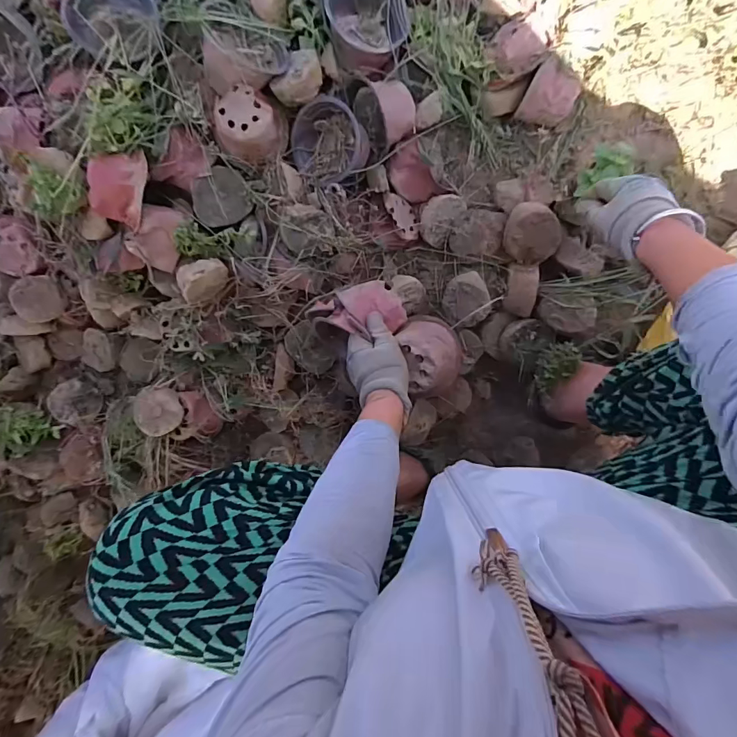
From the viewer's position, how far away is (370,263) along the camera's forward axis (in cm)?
64.3

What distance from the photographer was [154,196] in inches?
23.16

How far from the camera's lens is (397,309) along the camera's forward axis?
0.55 metres

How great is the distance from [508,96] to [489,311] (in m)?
0.29

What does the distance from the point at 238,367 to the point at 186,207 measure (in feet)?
0.79

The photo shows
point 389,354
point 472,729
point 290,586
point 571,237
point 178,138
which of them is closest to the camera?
point 472,729

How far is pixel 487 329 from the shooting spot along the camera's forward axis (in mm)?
640

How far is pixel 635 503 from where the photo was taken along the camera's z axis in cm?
25.8

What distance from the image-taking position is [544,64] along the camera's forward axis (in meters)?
0.54

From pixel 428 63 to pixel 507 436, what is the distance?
1.825 feet

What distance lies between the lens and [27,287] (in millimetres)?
689

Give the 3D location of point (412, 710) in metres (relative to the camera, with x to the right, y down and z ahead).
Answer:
(0.021, 0.160, 0.198)

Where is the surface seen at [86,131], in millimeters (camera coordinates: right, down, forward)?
(-347, -292, 523)

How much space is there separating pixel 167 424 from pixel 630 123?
32.25 inches

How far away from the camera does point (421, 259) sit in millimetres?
674

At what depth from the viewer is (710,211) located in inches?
23.52

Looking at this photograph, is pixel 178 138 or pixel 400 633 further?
pixel 178 138

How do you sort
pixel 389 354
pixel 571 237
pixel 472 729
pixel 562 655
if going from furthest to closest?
pixel 571 237, pixel 389 354, pixel 562 655, pixel 472 729

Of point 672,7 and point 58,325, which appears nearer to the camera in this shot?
point 672,7

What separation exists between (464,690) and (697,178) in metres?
0.73

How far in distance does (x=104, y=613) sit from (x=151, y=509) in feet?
0.29

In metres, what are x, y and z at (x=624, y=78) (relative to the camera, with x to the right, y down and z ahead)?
(0.373, -0.423, 0.620)
